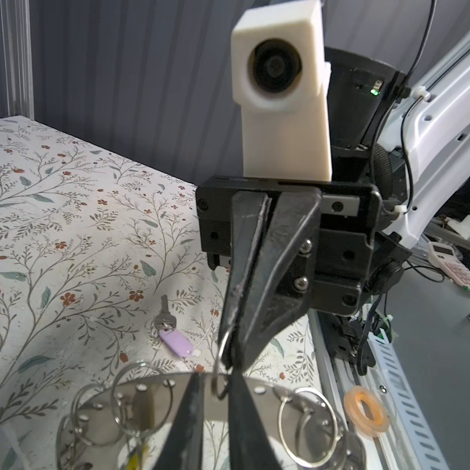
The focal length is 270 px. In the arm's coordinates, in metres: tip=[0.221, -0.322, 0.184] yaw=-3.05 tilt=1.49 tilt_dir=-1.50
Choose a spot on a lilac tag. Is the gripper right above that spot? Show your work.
Lilac tag: at (174, 339)
Going straight down, the gripper lands at: (212, 387)
Gap right in the picture: about 0.002 m
Gap up in the picture: about 0.143 m
Picture right, in the arm's axes = (cos(yaw), sin(yaw)) = (cos(-3.05), sin(-3.05)) = (-0.996, -0.091)
Picture up, in the arm's axes = (-sin(yaw), cos(yaw)) = (0.091, -0.996)
Move = gap right * picture right + gap up * picture up = 0.002 * (-0.996, -0.091) + 0.143 * (0.091, -0.996) = (0.011, -0.143) m
Goal = tip + move = (0.221, -0.322) + (0.011, -0.143) = (0.232, -0.465) m
Length of the move = sqrt(0.011^2 + (-0.143)^2) = 0.143 m
Lined up (within 0.02 m)? 0.143 >= 0.02, so no
